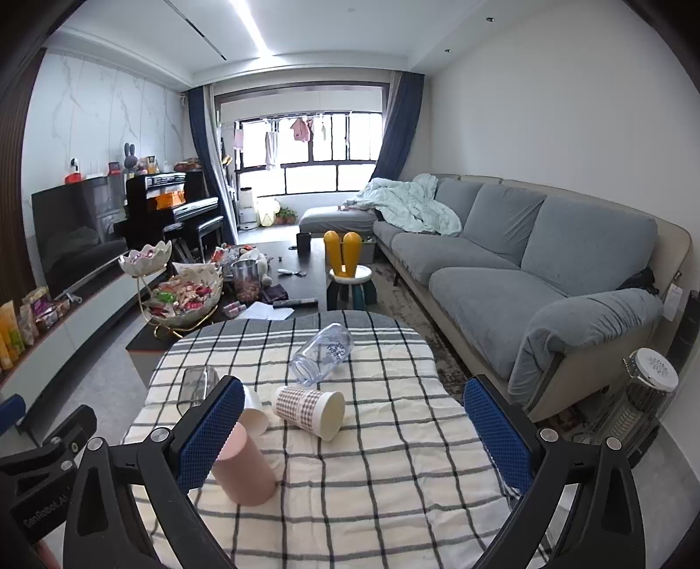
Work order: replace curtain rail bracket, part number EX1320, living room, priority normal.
Assess if the checked paper cup at (311, 409) is at a larger distance from the camera than the grey sofa at (525, 272). no
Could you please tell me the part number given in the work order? The part number in the work order is EX1320.
Depth to the point at (313, 371), please. Give it in m. 0.43m
What's the depth to the point at (530, 249)? Give it in m. 1.25m
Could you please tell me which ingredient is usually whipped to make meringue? Egg whites
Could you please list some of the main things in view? There is a sofa, a television, a piano, a low table with snacks, curtains, and several cups on a cloth-covered surface.
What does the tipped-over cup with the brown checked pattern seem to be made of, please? Paper
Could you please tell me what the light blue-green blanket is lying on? The light blue-green blanket is lying on the sofa.
